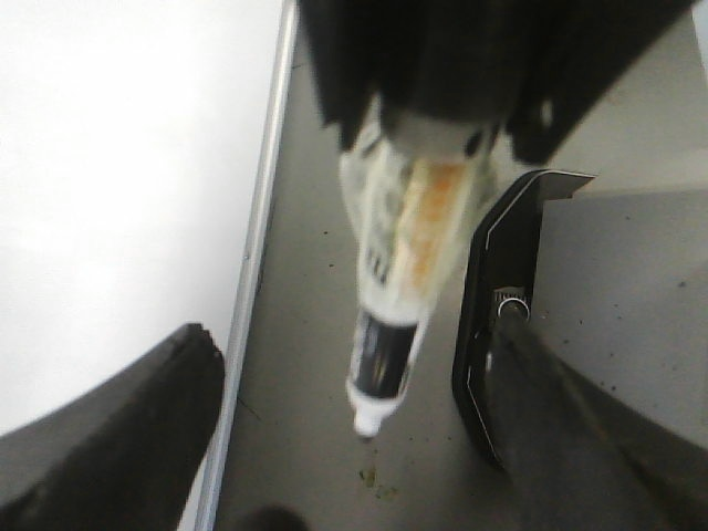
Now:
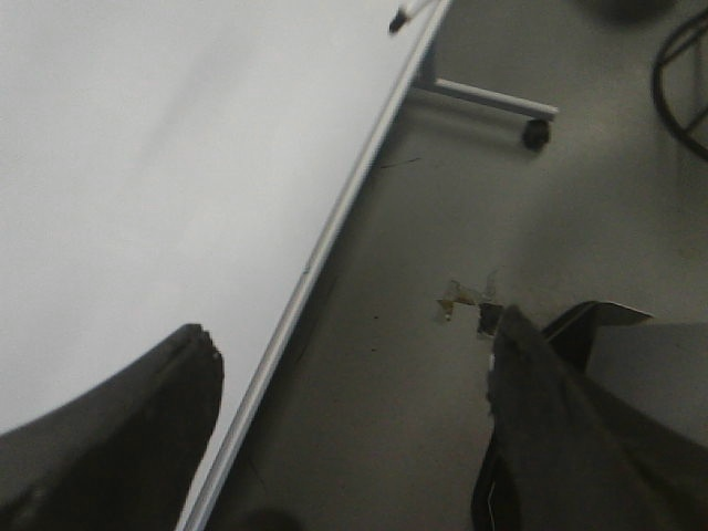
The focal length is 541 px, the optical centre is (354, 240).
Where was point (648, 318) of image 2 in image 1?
[591, 179]
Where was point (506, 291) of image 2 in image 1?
hidden
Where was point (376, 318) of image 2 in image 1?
[325, 231]
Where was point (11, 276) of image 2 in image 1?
out of view
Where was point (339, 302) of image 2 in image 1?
[283, 223]
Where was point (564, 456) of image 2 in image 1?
on the gripper
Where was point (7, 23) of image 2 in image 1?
out of view
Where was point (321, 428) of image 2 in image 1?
[294, 349]
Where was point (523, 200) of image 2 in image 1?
hidden
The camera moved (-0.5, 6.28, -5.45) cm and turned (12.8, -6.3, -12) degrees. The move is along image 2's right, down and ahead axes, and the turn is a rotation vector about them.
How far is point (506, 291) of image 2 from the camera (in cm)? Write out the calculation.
Match in image 1: hidden, so can't triangulate
Estimated depth ~ 111.5 cm
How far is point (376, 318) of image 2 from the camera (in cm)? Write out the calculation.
Match in image 1: (325, 231)
Lens distortion: small
Without the rotation = (325, 231) rotated by (-12.8, 6.3, 12) degrees = (374, 353)
Disparity in y = 353 - 318 = 35 px
Pixels from centre = 353 - 240 = 113 px
Depth = (focal length * move down - pixels from centre * move ahead) / disparity = (541 * 6.28 - 113 * (-5.45)) / 35 = (3397.48 - (-615.85)) / 35 = 4013.33 / 35 = 114.7 cm
